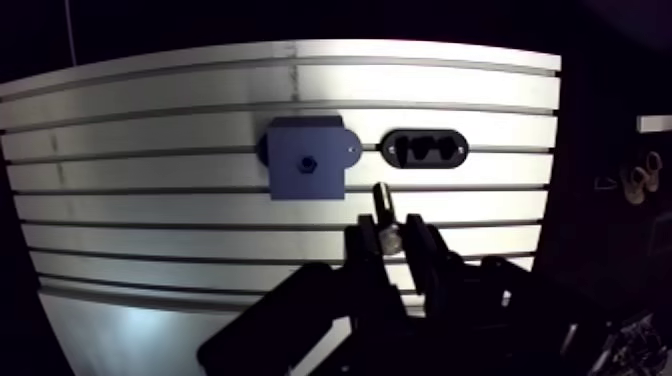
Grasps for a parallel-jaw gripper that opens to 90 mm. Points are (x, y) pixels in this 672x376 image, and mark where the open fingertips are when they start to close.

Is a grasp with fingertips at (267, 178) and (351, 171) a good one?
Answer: Yes

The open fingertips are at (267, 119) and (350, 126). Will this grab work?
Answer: Yes

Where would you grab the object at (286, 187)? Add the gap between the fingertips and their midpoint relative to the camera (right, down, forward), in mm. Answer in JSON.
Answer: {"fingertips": [[265, 156], [351, 155]], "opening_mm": 90, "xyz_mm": [-14, -38, 400]}

